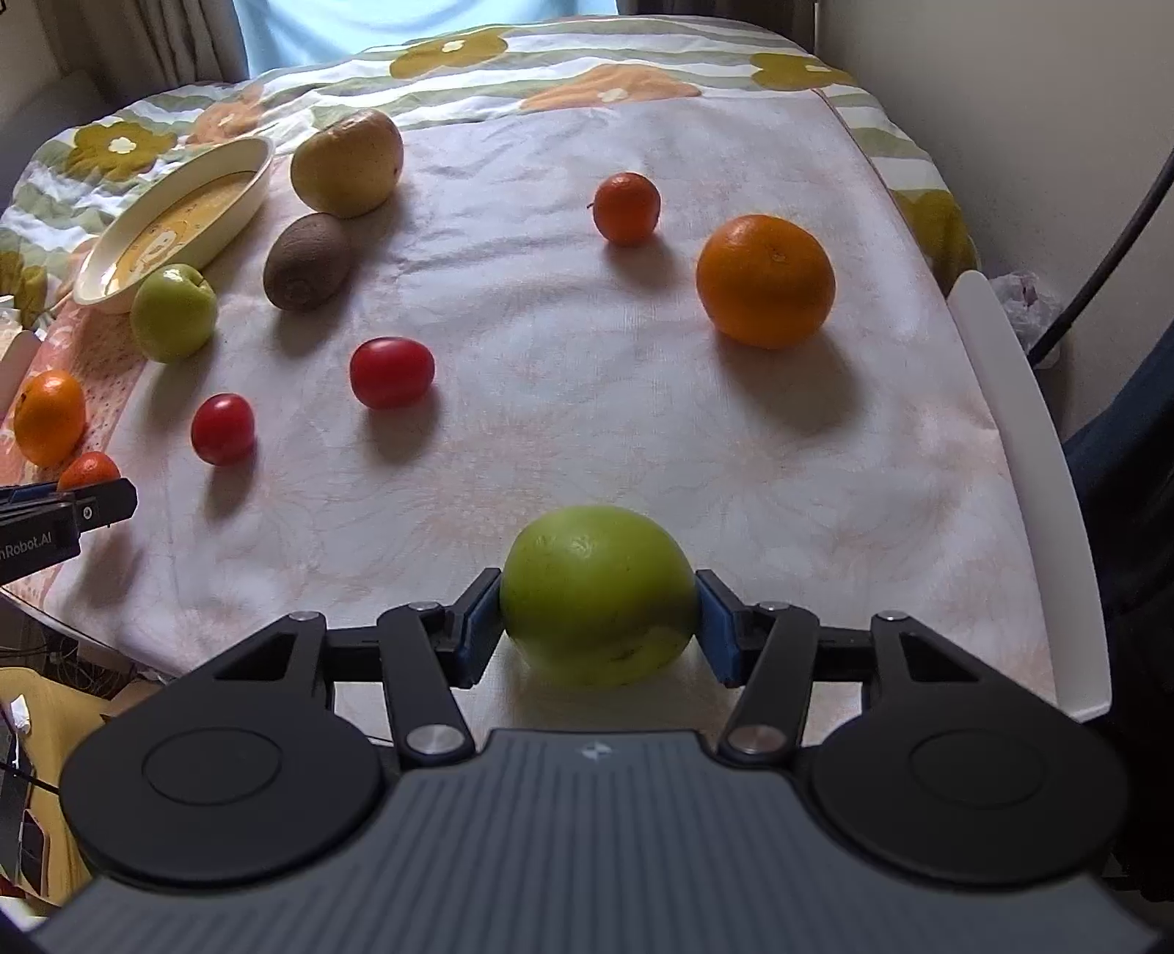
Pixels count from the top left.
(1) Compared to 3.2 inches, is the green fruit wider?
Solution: No.
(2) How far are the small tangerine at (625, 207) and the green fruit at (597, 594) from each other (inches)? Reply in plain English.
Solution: Roughly 7.9 inches.
